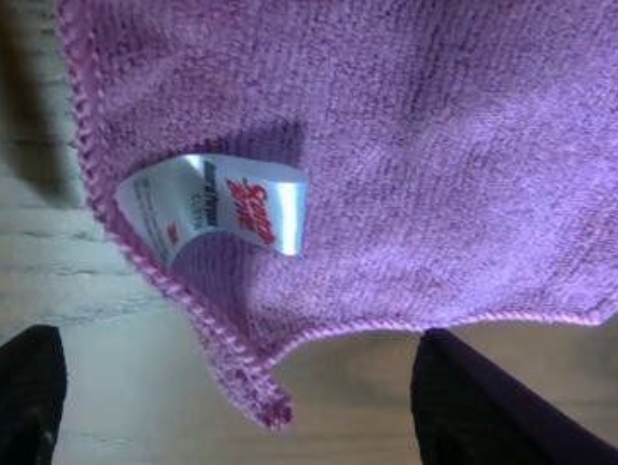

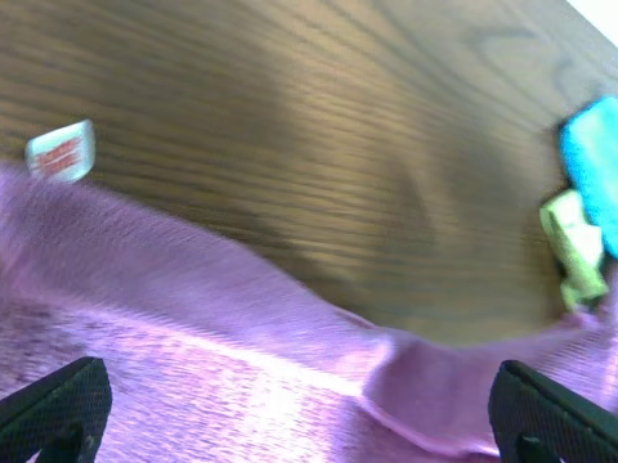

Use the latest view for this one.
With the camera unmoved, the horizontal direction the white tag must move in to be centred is right.
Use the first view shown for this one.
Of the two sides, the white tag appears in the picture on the left.
